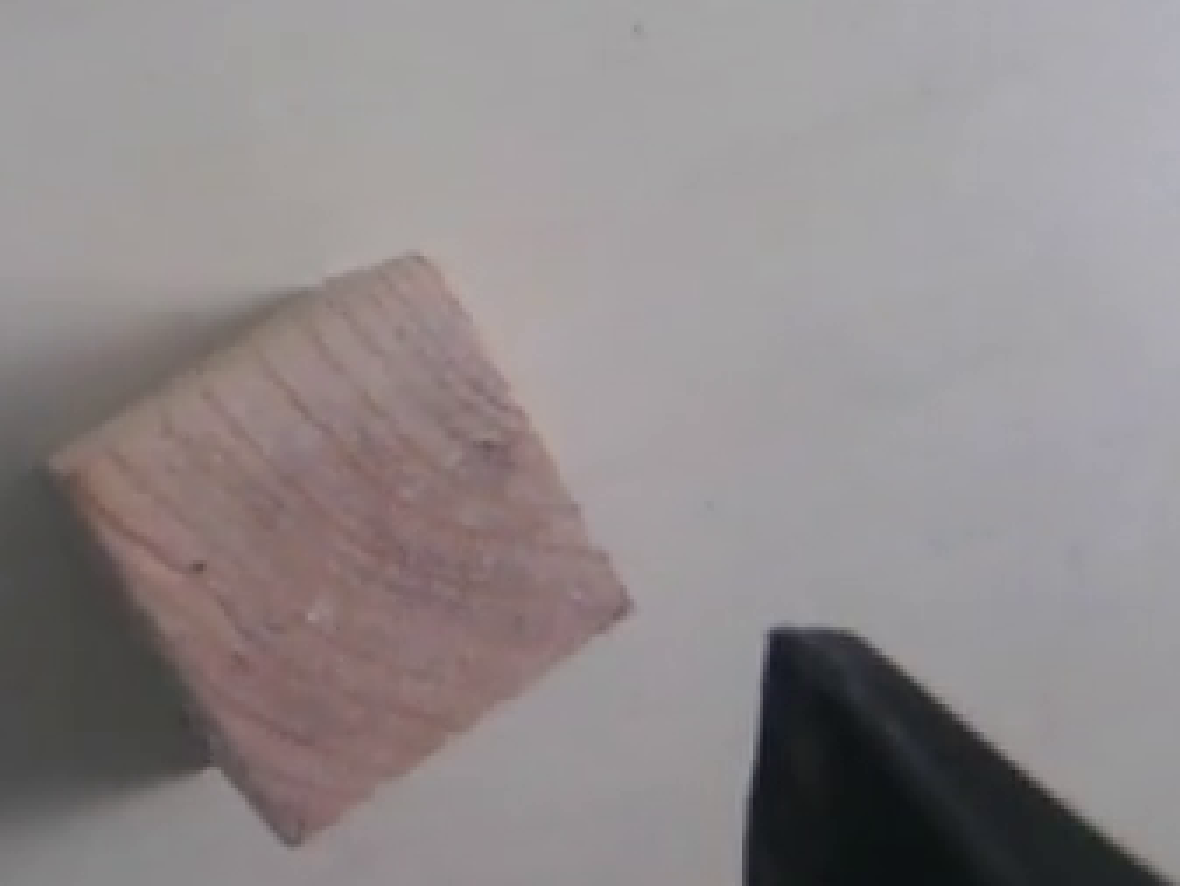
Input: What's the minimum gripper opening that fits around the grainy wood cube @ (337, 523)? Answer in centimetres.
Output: 3.9 cm
